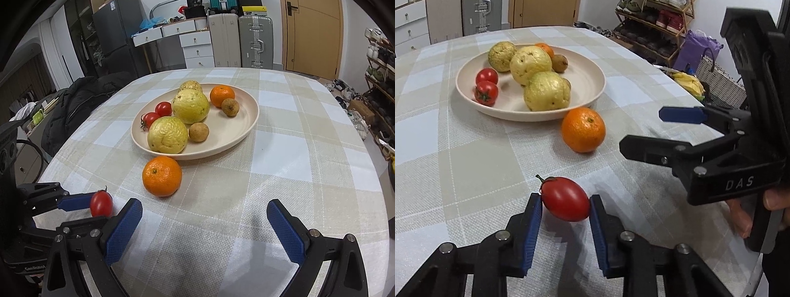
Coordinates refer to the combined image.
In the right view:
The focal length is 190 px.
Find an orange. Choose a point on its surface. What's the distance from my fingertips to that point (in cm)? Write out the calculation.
Where the fingertips would meet: pixel (564, 199), depth ≈ 13.1 cm
Orange: pixel (583, 130), depth ≈ 18.7 cm
Forward = object depth - fingertip depth = 18.7 - 13.1 = 5.6 cm
Right of the fingertips ≈ 1.9 cm
Down from the fingertips ≈ -5.4 cm
Total distance = sqrt(forward^2 + right^2 + down^2) = sqrt(5.6^2 + 1.9^2 + (-5.4)^2) = 8.0 cm
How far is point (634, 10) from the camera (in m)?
1.519
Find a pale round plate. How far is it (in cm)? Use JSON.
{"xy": [591, 80], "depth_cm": 30.7}
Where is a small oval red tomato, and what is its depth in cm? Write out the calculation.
Location: (565, 199)
Edge pixels: (560, 219), (564, 177)
Apparent size = sqrt((564 - 560)^2 + (219 - 177)^2) = 42 px
Physical size ≈ 2.7 cm
Depth = focal length * physical size / apparent size = 190 * 2.7 / 42 = 12.2 cm
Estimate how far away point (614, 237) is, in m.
0.077
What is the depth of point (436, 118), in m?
0.220
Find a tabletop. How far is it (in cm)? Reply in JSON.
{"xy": [415, 173], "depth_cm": 16.3}
